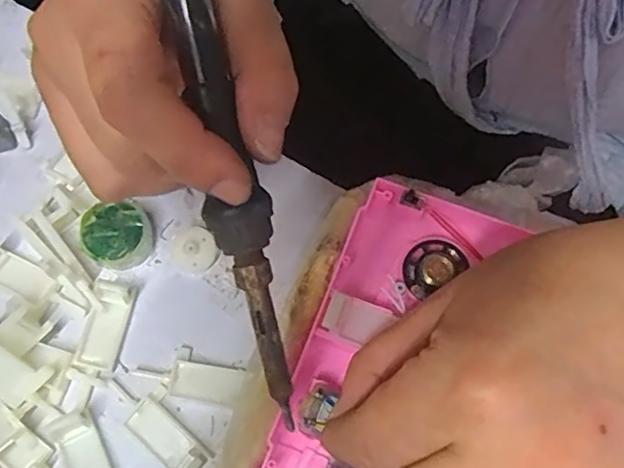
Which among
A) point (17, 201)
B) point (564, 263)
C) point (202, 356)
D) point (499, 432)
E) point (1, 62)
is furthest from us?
point (1, 62)

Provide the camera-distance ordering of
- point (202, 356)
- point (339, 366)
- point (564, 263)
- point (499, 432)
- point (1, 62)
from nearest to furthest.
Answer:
point (499, 432)
point (564, 263)
point (339, 366)
point (202, 356)
point (1, 62)

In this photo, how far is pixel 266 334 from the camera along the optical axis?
0.191 meters

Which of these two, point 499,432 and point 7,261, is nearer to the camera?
point 499,432

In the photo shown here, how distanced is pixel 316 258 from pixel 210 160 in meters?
0.090

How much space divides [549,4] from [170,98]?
158 millimetres

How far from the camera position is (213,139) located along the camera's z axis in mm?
162

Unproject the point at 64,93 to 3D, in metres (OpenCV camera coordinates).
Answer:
(-0.081, -0.046, 0.183)

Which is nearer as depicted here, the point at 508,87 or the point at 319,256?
the point at 319,256

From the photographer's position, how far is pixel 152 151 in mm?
157

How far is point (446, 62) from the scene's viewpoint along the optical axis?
0.870 feet

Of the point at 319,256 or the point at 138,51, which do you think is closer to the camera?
the point at 138,51

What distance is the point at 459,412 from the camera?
0.469 ft

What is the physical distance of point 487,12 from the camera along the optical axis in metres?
0.239

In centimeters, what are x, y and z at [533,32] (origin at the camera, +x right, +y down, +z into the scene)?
(9.2, -8.3, 23.7)

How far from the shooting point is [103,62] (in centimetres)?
15.2

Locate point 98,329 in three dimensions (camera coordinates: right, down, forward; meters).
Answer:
(-0.102, 0.046, 0.267)

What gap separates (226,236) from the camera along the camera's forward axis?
0.181 meters

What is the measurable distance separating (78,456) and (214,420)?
61 millimetres

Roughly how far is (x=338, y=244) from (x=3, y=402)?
6.43 inches

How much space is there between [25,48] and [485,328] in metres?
0.311

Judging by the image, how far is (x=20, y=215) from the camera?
0.959ft
